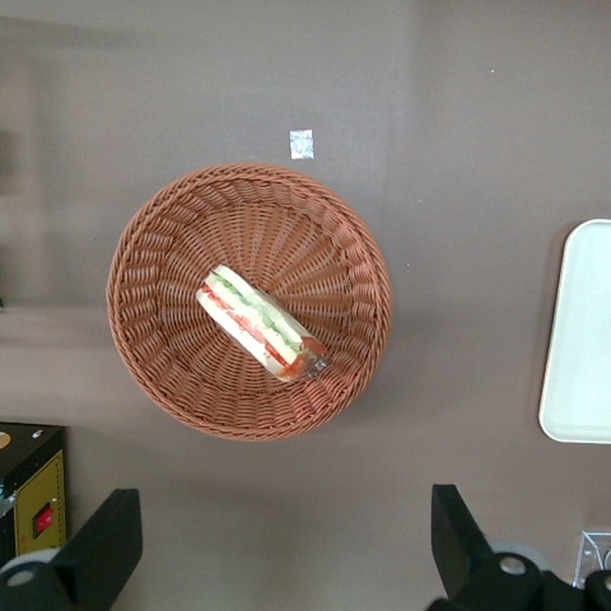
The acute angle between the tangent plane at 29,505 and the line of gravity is 2 deg.
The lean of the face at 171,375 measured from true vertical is 31 deg.
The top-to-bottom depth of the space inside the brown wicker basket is 5 cm.
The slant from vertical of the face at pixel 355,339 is 36 deg.
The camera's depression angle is 79 deg.
